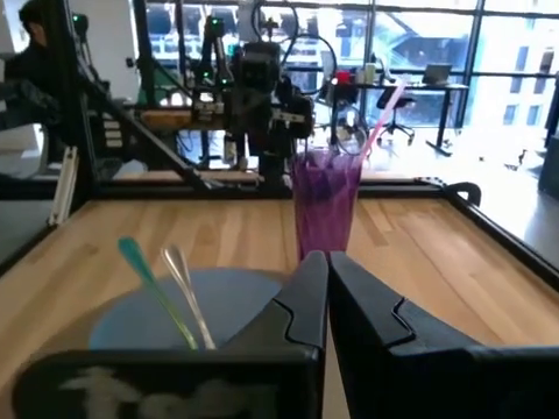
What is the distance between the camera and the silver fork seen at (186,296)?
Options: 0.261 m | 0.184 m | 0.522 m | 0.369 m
0.369 m
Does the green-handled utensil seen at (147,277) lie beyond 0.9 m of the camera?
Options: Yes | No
No
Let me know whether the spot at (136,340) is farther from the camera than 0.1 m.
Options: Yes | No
Yes
